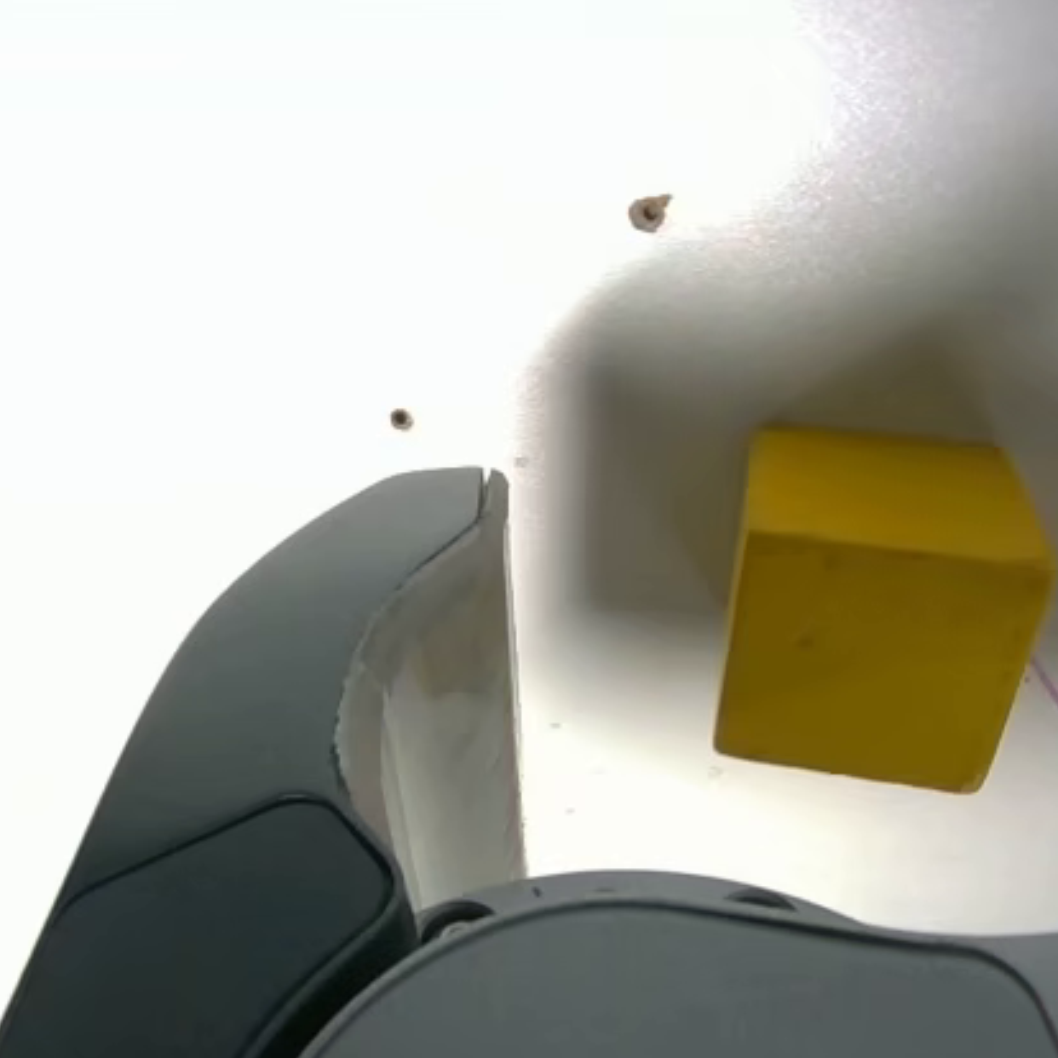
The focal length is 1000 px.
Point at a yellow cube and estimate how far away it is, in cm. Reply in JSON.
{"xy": [880, 609], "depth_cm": 13.9}
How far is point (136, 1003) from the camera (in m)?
0.06
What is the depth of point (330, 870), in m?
0.07
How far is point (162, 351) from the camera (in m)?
0.19
